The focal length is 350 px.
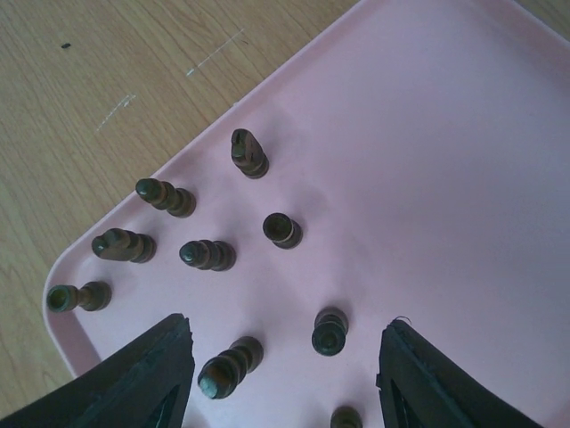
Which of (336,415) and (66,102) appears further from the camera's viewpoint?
(66,102)

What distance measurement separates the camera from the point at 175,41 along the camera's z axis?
0.229m

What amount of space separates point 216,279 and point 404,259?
3.96 inches

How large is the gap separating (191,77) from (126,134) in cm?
5.5

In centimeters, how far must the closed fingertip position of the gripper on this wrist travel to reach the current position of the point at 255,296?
9.4

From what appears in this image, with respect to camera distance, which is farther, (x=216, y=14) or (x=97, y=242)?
(x=216, y=14)

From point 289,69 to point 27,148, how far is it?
18.4cm

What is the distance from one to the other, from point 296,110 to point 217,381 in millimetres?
146

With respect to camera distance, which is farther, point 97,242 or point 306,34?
point 306,34

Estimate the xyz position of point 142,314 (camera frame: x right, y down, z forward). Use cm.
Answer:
(-8.1, 5.7, 19.6)

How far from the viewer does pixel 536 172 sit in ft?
0.573

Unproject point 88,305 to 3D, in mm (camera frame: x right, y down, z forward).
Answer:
(-108, 50, 190)

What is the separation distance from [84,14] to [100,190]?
13.3 cm

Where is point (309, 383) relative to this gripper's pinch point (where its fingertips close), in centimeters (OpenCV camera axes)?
(1.1, 5.2, 7.9)

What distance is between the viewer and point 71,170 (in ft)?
0.733

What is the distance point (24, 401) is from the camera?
20.0 cm

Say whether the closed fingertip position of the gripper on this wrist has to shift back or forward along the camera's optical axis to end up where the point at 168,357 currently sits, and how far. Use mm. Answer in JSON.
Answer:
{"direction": "back", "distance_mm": 20}

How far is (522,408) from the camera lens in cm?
15.7

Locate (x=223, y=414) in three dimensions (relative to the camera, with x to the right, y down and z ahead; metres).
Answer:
(-0.032, 0.104, 0.179)

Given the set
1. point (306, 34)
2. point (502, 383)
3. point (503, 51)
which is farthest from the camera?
point (306, 34)

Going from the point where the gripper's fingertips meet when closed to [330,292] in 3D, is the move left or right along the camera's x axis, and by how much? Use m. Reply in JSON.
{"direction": "right", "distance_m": 0.022}

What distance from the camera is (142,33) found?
23.4 cm

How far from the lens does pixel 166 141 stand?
8.51 inches

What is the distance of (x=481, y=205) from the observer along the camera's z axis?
17.6cm

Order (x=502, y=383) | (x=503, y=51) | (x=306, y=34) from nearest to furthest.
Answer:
1. (x=502, y=383)
2. (x=503, y=51)
3. (x=306, y=34)

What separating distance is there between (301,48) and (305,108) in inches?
1.62

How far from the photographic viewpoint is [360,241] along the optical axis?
0.183 metres
